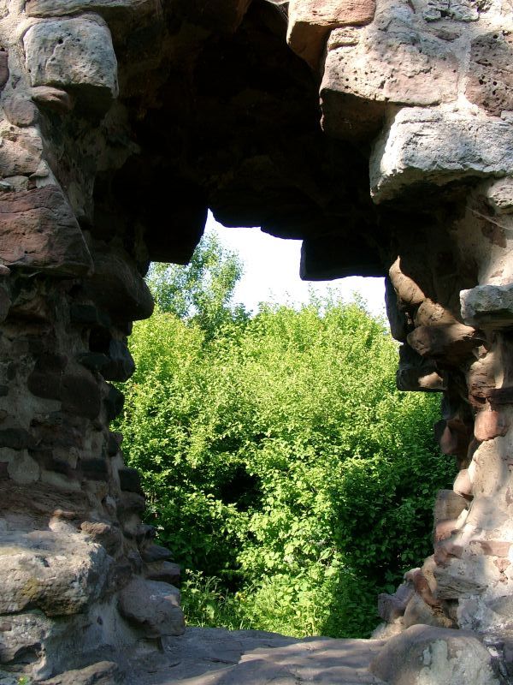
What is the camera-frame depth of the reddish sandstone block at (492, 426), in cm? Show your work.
Edge pixels: (490, 406), (490, 440)
Real span across the line of sight ≈ 14.6 cm
Apparent span = 440 − 406 = 34 px
Focal length ≈ 670 px
Distance = focal length × real span / apparent span = 670 × 14.6 / 34 = 287.7 cm
